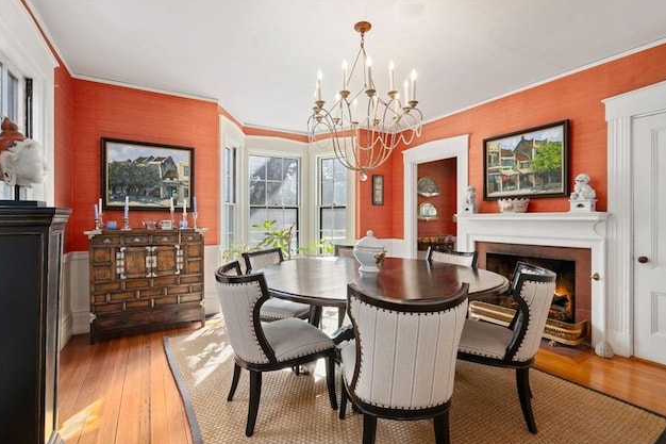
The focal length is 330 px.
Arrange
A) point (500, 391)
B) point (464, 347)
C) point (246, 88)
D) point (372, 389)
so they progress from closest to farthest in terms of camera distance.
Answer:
point (372, 389) < point (464, 347) < point (500, 391) < point (246, 88)

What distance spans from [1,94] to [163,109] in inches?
63.6

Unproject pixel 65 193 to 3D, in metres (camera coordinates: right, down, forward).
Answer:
(-2.58, -0.28, 3.21)

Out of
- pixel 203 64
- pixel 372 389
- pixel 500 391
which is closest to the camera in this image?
pixel 372 389

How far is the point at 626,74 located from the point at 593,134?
20.8 inches

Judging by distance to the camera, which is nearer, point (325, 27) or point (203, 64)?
point (325, 27)

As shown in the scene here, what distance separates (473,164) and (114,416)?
4267 millimetres

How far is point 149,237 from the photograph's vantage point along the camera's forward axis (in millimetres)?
3355

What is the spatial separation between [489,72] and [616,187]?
1547 millimetres

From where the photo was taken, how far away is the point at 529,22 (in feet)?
7.95

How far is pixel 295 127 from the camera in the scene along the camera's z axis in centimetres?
515

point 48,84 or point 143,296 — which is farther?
point 143,296

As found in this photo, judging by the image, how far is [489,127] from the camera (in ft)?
13.1

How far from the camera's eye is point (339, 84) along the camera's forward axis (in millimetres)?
3529

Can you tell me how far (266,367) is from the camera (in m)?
1.83

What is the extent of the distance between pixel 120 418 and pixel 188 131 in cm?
301

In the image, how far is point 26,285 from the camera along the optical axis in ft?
4.17

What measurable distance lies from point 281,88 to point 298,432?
323 cm

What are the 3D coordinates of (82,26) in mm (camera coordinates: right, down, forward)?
(-1895, -1481, 2525)

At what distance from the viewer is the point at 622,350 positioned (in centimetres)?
292

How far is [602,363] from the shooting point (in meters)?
2.79

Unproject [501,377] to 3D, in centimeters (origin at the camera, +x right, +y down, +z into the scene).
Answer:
(129, 119, 254)

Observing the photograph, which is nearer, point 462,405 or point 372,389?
point 372,389
